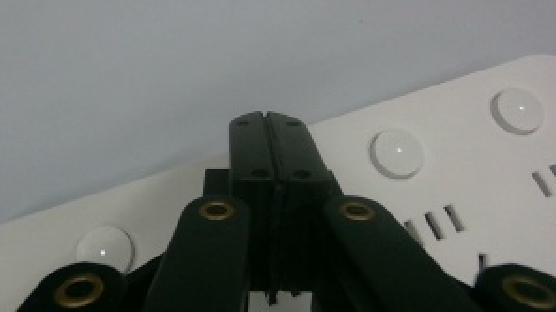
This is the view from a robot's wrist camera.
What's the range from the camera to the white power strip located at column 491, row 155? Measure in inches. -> The depth is 4.6in.
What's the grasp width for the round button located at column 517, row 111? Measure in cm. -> Maybe 1.5cm.
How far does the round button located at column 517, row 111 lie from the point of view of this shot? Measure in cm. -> The camera is 12.1cm from the round button located at column 517, row 111.
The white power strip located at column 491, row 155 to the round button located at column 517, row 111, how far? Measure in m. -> ~0.017m
